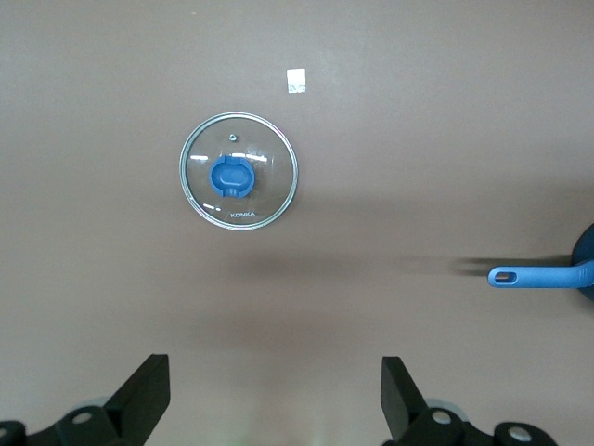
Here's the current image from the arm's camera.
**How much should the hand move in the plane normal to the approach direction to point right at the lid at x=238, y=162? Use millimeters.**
To center the lid at x=238, y=162 on the tool axis, the gripper moves 74 millimeters left and 121 millimeters up.

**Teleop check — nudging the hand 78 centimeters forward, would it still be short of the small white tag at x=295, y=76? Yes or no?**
no

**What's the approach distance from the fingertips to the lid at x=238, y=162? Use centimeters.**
Approximately 33.6 centimeters.

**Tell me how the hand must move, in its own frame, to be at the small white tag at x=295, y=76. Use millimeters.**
The TCP reaches the small white tag at x=295, y=76 after a tool-frame translation of 4 millimeters right, 239 millimeters up and 353 millimeters forward.

